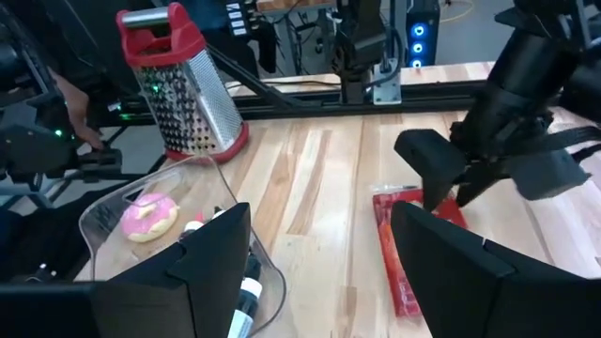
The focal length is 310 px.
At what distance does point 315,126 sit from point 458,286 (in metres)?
0.532

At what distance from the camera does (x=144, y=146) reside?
68.5 cm

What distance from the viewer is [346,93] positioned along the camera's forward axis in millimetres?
574

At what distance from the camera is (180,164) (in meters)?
0.574

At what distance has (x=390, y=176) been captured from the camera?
0.456 metres

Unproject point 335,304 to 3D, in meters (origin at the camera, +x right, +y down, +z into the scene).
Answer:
(0.040, 0.150, 0.331)

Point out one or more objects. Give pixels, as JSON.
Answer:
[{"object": "packet", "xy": [389, 246]}]

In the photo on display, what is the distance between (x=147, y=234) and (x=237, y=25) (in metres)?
1.490

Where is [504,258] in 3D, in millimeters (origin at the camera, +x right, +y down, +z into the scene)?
(44, 20, 65)

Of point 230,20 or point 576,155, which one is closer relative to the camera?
point 576,155

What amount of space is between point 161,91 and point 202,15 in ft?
4.367

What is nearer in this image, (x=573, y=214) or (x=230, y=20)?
(x=573, y=214)

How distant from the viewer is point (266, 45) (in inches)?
69.43

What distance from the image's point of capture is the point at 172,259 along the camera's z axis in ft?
0.219

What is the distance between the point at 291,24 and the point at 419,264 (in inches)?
68.52

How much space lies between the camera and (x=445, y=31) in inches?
103.48

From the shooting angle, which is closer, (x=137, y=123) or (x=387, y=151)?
(x=387, y=151)

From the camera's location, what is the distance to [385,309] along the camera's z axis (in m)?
0.317
